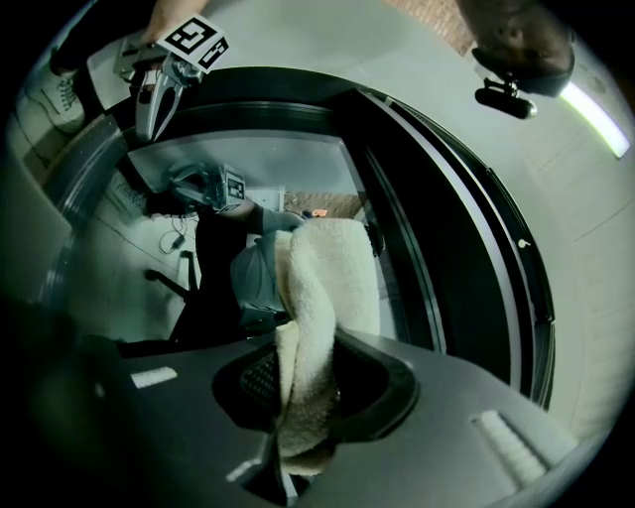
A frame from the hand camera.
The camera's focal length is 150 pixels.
Question: Report the depth value at the white terry cloth seen at 319,317.
A) 0.087 meters B) 0.255 meters C) 0.436 meters D) 0.149 meters
Answer: A

Question: Report the depth value at the surface at 318,263.
A) 0.100 meters B) 0.066 meters C) 0.152 meters D) 0.232 meters
Answer: A

Question: Report the depth value at the surface at 305,159.
A) 0.493 meters B) 0.224 meters
Answer: A

Question: Report the depth value at the surface at 405,237.
A) 0.404 meters B) 0.202 meters
Answer: B

